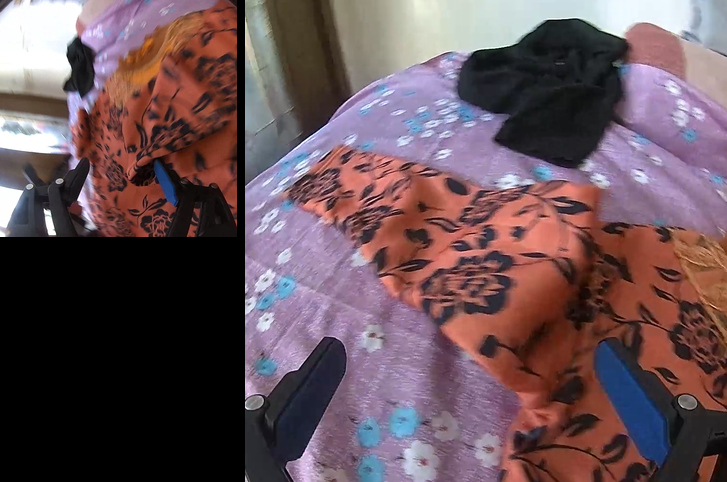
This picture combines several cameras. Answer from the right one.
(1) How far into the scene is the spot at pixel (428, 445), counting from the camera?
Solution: around 13.0 cm
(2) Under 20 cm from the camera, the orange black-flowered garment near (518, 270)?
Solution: yes
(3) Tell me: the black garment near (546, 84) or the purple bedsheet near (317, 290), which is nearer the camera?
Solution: the purple bedsheet
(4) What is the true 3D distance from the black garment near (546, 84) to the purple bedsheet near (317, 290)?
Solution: around 34.9 cm
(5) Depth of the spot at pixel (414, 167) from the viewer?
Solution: around 29.6 cm
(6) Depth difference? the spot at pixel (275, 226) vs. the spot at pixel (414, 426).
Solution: around 10.9 cm
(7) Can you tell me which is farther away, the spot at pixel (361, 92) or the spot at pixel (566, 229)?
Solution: the spot at pixel (361, 92)
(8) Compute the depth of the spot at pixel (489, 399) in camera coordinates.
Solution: around 15.3 cm
